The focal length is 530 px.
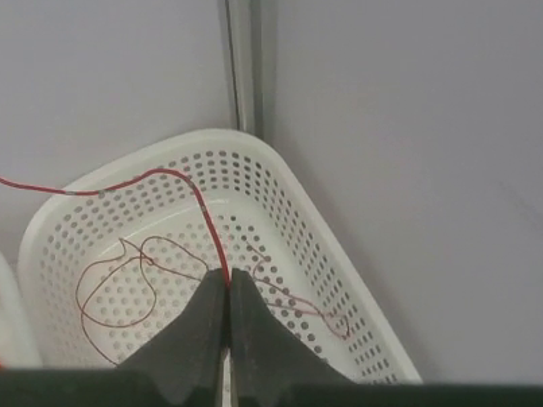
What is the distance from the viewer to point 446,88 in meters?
0.248

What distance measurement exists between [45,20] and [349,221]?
26.7 cm

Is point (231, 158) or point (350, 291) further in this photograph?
point (231, 158)

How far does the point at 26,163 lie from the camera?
1.389 feet

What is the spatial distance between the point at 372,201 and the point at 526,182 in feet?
0.506

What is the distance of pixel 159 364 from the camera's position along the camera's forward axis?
7.9cm

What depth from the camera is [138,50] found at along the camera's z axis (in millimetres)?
391

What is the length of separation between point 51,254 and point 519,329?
363 millimetres

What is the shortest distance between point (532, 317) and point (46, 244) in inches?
14.43

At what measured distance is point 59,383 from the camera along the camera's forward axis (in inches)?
1.23

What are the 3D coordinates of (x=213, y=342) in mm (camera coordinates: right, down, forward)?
(-10, 24, 91)

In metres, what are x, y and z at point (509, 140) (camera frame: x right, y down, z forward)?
(0.099, -0.026, 0.226)

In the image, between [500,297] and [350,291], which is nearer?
[500,297]

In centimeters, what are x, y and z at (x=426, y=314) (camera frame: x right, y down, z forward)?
(11.0, 7.9, 37.8)

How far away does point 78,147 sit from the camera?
0.442 meters

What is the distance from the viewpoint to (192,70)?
442 mm

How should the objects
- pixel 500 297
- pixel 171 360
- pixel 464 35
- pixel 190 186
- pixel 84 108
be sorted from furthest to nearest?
pixel 190 186
pixel 84 108
pixel 500 297
pixel 464 35
pixel 171 360

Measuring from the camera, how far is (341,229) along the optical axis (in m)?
0.456

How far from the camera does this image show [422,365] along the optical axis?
422 mm

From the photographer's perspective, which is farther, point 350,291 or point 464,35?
point 350,291

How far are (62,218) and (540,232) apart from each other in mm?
375

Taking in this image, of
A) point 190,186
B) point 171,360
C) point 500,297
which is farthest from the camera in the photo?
point 190,186

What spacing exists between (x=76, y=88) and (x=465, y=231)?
0.288 m
